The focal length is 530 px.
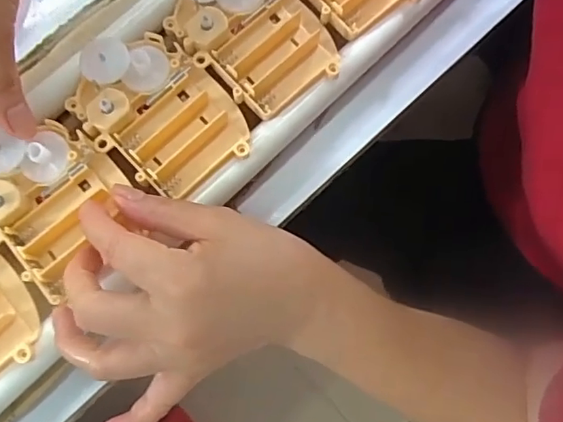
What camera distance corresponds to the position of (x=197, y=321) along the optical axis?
0.751 feet

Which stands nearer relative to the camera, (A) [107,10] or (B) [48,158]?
(B) [48,158]

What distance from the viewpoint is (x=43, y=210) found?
0.278 meters

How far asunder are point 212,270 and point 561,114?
8.59 inches

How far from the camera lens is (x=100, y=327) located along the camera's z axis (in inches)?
9.14

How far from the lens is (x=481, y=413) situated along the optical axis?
1.067ft

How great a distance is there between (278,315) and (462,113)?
34.0 cm

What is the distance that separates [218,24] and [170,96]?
0.048 metres

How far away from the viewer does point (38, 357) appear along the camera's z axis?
0.261 metres

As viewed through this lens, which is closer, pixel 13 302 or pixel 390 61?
pixel 13 302

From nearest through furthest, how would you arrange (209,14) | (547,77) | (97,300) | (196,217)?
(97,300)
(196,217)
(209,14)
(547,77)

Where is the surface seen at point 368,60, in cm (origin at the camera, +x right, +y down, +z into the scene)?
(5.1, -8.9, 32.2)

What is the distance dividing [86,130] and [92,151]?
1.2cm

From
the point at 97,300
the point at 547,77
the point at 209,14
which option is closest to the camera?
the point at 97,300

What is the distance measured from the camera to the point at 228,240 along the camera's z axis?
247 mm

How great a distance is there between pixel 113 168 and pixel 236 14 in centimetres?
11.4

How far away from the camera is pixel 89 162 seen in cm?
27.9

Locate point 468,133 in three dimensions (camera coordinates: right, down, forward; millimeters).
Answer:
(177, -74, 520)

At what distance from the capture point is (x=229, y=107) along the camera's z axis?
30.5 centimetres

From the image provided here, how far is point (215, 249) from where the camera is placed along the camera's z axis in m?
0.238

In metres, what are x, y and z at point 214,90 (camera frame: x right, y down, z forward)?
(-0.039, -0.069, 0.305)

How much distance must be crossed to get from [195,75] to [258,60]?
0.038 meters

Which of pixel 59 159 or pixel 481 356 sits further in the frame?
pixel 481 356
